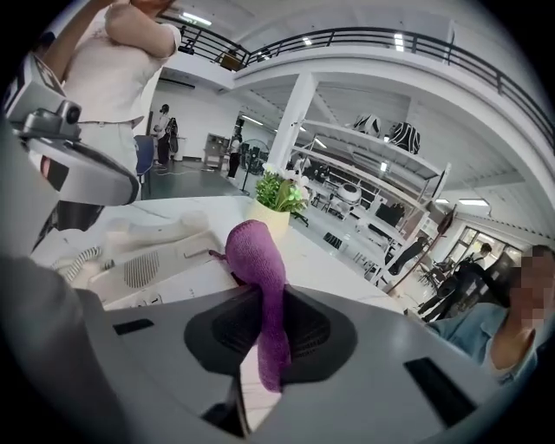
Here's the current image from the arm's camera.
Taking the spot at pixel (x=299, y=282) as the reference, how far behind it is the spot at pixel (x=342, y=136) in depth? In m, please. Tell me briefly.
Something like 1.32m.
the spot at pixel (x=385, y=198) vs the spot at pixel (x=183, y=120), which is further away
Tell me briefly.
That's the spot at pixel (x=385, y=198).
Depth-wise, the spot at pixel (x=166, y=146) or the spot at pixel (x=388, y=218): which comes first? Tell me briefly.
The spot at pixel (x=388, y=218), I think.
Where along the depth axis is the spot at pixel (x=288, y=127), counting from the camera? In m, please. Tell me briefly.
It's 1.67m away.
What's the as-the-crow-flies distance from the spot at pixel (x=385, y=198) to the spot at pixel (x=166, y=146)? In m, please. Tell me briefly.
roughly 7.89m
